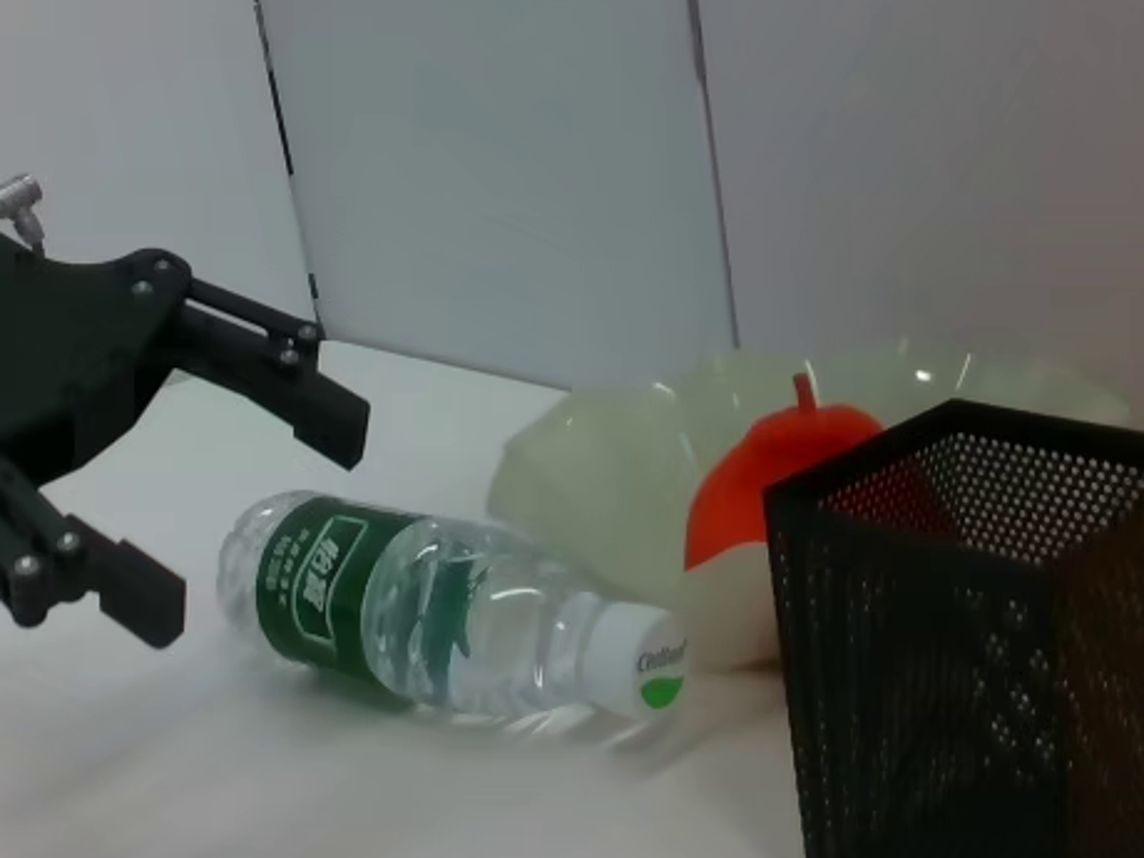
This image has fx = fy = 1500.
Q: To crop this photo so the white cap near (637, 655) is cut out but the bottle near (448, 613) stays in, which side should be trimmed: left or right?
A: right
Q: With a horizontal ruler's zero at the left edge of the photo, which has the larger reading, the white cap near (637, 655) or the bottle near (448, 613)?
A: the white cap
